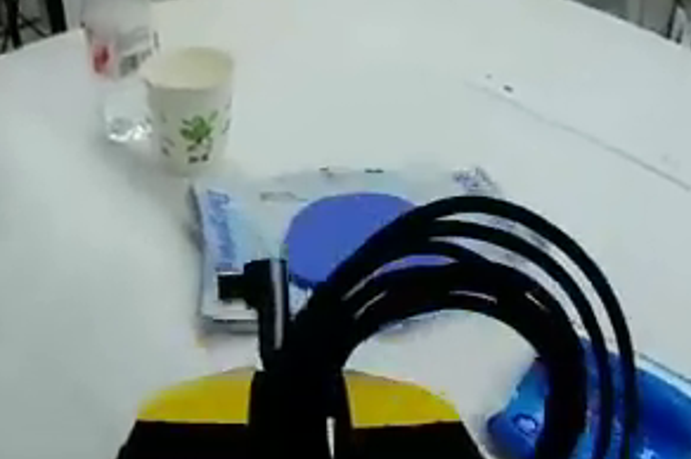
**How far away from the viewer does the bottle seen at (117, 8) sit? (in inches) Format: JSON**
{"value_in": 13.9}

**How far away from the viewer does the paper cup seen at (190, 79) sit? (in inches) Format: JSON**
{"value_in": 13.6}

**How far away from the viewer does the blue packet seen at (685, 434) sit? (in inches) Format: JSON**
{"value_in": 6.5}

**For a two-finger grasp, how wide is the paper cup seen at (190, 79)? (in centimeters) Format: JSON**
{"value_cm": 5.8}

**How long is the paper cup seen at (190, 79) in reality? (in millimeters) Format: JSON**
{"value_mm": 95}

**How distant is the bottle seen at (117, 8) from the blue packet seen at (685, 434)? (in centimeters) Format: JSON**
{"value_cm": 45.8}

